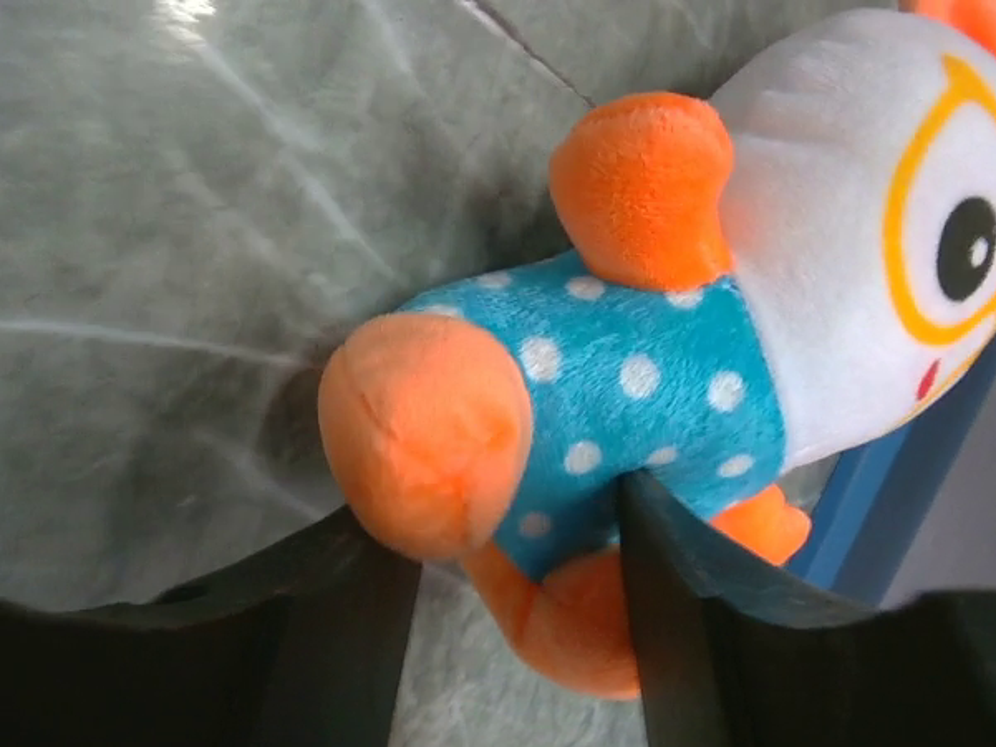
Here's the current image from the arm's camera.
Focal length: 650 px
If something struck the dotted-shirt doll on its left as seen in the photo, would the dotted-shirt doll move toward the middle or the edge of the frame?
the edge
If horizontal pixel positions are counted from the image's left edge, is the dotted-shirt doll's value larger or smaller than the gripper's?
larger
